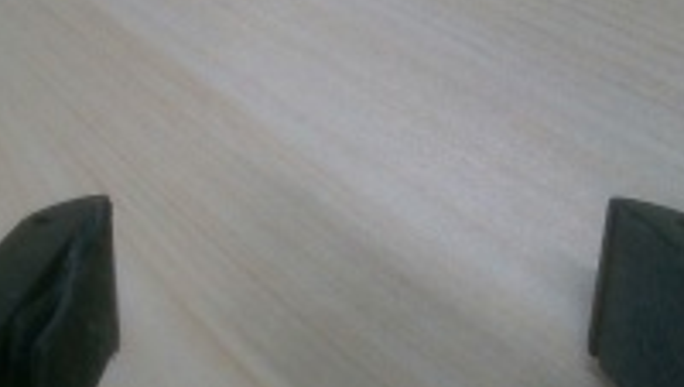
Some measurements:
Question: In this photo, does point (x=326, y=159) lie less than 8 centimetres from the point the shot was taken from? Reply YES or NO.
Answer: NO

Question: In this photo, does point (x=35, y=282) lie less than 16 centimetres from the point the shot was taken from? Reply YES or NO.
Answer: YES

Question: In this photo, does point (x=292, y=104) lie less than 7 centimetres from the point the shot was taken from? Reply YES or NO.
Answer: NO

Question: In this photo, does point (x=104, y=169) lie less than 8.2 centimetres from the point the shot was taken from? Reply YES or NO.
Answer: NO

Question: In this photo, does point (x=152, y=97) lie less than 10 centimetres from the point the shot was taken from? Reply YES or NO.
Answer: NO

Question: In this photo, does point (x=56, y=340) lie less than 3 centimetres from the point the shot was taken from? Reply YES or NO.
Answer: NO

